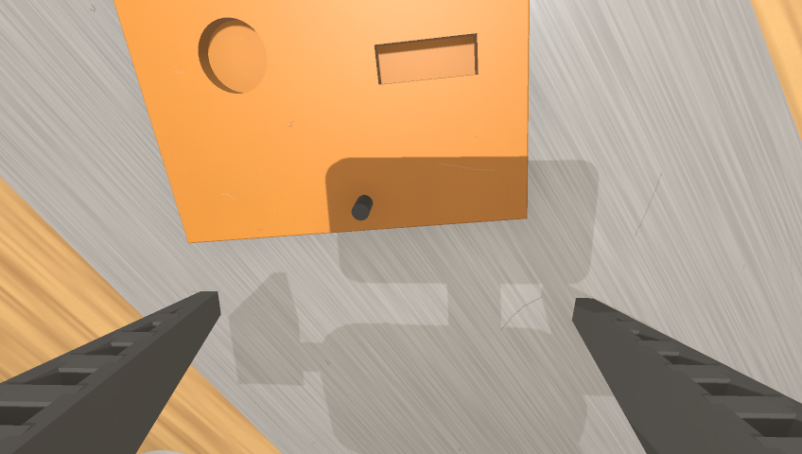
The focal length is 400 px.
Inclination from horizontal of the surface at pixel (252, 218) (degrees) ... 0 deg
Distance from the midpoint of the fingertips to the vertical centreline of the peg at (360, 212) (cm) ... 2.0 centimetres
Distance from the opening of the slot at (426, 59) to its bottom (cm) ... 0.8 centimetres
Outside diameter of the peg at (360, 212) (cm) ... 0.5 centimetres
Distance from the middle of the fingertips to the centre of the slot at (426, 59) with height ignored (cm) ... 5.9 centimetres
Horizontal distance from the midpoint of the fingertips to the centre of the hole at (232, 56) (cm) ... 7.9 centimetres
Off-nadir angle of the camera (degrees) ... 21 deg
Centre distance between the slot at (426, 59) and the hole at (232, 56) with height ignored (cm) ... 5.7 centimetres
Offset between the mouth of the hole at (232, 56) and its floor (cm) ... 0.6 centimetres
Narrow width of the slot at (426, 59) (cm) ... 1.1 centimetres
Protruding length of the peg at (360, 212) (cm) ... 1.0 centimetres
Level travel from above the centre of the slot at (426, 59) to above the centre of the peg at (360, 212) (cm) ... 4.8 centimetres
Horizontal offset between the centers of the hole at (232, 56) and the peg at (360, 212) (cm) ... 5.8 centimetres
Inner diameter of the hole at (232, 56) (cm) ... 2.1 centimetres
